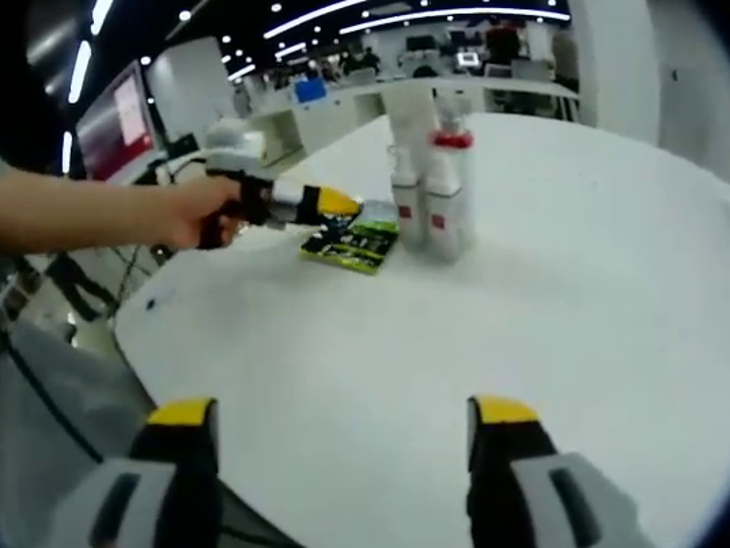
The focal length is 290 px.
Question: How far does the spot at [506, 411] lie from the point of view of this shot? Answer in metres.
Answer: It's roughly 0.088 metres from the lens.

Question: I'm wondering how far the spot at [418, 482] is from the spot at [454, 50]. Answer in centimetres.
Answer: roughly 562.9 centimetres

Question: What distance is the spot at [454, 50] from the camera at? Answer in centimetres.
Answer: 370.0 centimetres.

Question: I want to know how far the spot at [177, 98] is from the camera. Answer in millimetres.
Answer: 3025 millimetres.

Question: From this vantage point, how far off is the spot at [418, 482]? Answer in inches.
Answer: Looks like 5.7 inches.

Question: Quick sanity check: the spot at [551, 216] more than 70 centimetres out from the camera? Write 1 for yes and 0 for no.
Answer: 0

